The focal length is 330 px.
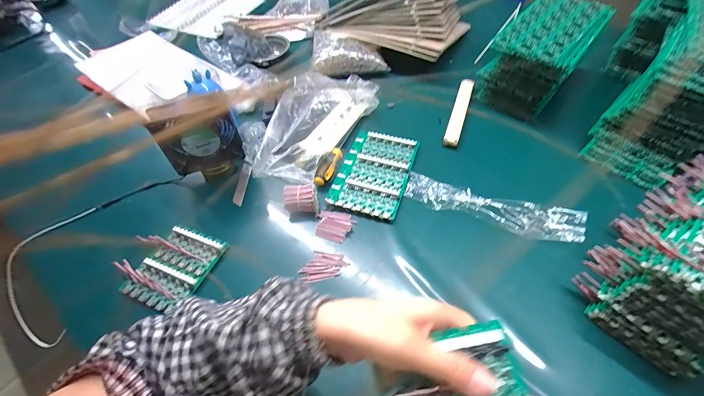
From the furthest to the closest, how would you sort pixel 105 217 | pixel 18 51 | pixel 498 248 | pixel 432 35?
1. pixel 18 51
2. pixel 432 35
3. pixel 105 217
4. pixel 498 248

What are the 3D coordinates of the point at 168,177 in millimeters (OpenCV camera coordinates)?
(-339, -38, 608)

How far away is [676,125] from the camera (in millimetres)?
491

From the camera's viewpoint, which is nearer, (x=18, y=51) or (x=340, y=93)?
(x=340, y=93)

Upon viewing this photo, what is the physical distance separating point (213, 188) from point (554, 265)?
1.957 ft

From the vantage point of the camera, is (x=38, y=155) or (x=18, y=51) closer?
(x=18, y=51)

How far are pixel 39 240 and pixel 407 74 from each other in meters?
0.776

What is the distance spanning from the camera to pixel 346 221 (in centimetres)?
54.1

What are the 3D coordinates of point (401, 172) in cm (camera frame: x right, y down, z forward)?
(8.7, -4.5, 58.3)

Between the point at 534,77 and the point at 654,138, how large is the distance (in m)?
0.204

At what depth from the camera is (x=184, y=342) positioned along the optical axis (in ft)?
0.975

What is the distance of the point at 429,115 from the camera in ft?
2.241

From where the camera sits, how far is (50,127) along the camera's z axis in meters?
1.205

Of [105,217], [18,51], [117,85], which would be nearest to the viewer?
[105,217]

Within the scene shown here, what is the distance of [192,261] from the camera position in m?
0.500

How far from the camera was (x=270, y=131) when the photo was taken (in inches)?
24.38

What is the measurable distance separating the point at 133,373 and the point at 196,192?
0.414 m

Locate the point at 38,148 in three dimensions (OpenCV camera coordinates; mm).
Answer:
(-1226, -192, 1291)

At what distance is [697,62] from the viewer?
1.434ft

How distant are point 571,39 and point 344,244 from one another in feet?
1.692

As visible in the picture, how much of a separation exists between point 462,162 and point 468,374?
0.429m

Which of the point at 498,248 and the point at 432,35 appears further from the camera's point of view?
the point at 432,35

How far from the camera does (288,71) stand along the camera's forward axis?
786 mm
